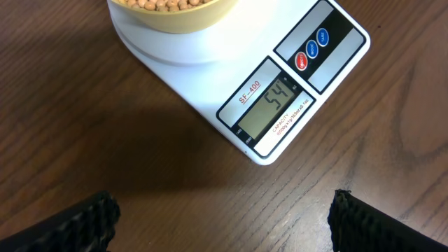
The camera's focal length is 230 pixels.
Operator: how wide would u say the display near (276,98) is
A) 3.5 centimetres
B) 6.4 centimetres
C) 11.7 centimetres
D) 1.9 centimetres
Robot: D
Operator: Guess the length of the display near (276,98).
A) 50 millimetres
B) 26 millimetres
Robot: A
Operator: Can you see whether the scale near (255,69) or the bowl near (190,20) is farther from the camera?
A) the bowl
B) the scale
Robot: B
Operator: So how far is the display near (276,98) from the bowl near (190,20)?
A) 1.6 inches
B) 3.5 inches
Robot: B
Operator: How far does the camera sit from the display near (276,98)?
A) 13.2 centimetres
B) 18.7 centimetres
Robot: B
